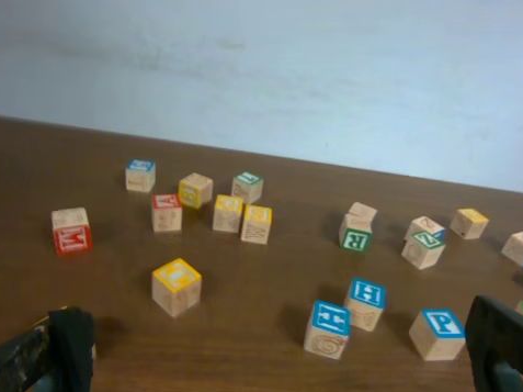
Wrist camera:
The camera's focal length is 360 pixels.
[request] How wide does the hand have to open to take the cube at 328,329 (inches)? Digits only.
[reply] 1.3
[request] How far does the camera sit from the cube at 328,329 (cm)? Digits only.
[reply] 27.8
